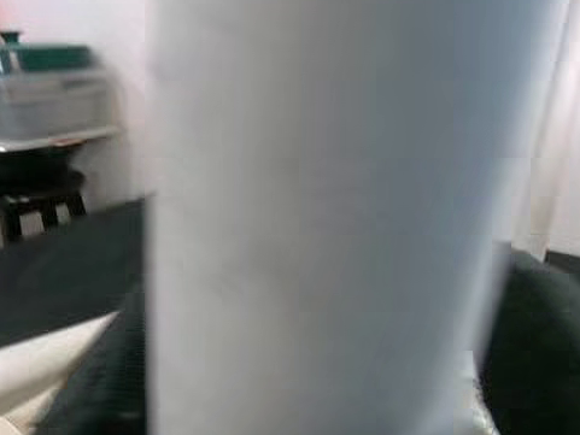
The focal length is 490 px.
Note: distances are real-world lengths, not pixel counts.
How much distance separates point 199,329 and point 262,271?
0.013 m

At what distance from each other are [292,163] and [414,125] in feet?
0.046

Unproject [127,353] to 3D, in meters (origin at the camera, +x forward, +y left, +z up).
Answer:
(0.073, 0.024, -0.020)

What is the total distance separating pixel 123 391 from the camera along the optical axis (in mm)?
68

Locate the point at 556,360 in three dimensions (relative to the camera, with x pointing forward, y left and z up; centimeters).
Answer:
(6.5, -3.6, -1.9)

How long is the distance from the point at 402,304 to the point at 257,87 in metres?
0.031

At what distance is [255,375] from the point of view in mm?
61

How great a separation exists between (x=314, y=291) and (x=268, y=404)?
0.017m

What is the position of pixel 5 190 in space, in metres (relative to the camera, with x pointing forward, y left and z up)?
(0.964, 0.558, 0.052)

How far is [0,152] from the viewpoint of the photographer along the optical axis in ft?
2.892

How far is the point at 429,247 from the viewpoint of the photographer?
0.196 ft

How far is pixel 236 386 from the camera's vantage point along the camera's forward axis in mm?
63

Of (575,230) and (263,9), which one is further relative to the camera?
(575,230)

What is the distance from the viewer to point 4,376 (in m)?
0.381

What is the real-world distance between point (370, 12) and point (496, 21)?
1.6cm

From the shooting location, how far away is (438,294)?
63mm

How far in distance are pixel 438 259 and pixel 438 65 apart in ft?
0.078

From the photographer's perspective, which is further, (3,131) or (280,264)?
(3,131)

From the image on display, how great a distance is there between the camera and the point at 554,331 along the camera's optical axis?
0.067 meters

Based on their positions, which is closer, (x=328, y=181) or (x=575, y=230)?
(x=328, y=181)

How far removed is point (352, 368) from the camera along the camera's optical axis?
0.196 feet
